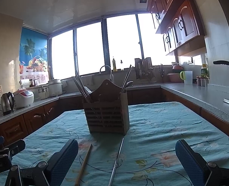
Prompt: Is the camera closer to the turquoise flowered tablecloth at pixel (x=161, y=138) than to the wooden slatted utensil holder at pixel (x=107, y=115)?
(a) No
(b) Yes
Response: (b)

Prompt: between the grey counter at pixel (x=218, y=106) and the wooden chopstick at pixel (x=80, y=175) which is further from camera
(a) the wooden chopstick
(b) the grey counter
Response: (b)

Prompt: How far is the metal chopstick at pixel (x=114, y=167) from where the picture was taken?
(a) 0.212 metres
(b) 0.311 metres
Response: (a)

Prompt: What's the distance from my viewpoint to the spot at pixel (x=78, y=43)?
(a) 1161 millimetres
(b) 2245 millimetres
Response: (b)

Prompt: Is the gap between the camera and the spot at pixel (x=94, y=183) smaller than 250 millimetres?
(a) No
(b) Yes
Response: (b)

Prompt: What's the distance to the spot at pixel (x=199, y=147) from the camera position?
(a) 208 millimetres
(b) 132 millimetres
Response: (a)

